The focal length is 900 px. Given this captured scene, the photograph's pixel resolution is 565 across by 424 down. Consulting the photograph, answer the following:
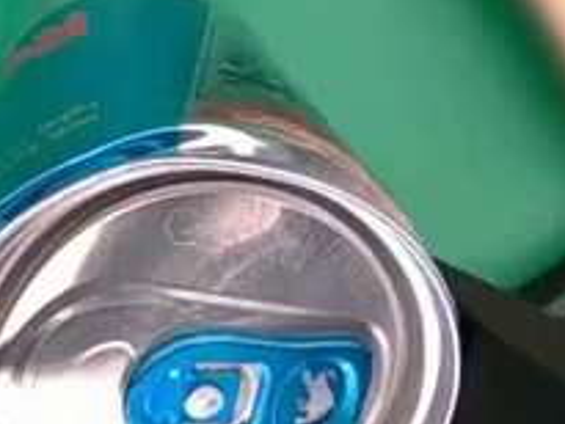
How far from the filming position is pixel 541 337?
0.293 ft

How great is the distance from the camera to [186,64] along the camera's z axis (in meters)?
0.103

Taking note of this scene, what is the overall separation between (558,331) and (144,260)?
3.9 centimetres

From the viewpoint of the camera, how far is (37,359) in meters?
0.083

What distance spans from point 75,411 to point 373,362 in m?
0.029

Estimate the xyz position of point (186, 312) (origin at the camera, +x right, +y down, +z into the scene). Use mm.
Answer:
(-10, 10, 87)

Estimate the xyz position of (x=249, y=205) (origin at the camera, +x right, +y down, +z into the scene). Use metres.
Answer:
(-0.003, -0.001, 0.084)

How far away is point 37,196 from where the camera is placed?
80 mm

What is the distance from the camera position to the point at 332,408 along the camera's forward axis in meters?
0.091

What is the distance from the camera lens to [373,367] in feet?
0.292

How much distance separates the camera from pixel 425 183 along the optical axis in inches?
10.83

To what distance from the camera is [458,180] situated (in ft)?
0.909

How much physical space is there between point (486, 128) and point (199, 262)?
0.662 ft

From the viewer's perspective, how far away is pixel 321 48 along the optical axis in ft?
0.846

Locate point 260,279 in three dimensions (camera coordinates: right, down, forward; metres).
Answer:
(-0.003, 0.006, 0.087)
